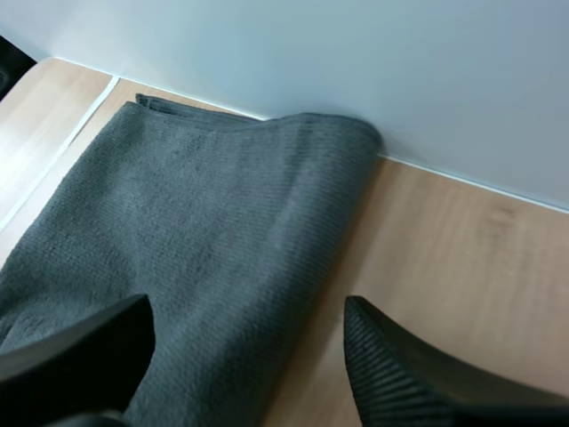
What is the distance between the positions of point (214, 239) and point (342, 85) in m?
0.09

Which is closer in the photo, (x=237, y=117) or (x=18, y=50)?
(x=237, y=117)

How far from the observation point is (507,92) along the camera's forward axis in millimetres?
90

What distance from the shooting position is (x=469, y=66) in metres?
0.09

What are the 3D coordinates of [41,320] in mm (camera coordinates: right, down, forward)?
(-133, 56, 184)

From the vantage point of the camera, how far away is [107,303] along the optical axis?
17.8 cm

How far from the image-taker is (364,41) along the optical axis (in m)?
0.10

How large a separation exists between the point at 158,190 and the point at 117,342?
125 mm

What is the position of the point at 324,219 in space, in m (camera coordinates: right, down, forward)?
(0.014, 0.001, 0.140)

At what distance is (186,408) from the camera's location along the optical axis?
12.8cm

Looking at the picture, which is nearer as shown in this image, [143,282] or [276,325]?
[276,325]

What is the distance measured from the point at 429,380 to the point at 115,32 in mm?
258

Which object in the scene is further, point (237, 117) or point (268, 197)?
point (237, 117)

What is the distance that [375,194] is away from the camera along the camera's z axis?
0.16 metres

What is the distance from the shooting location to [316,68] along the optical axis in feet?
0.43

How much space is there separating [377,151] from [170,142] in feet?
0.45

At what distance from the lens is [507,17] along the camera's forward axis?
0.238 ft

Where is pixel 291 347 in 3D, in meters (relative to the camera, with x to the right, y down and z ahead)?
(0.001, 0.054, 0.141)

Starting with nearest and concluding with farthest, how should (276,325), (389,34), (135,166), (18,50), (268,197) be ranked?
(389,34)
(276,325)
(268,197)
(135,166)
(18,50)

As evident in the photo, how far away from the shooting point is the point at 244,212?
16.7cm

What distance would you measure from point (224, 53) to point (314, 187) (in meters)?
0.08

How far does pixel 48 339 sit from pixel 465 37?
0.12 metres

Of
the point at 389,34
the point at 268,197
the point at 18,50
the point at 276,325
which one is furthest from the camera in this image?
the point at 18,50
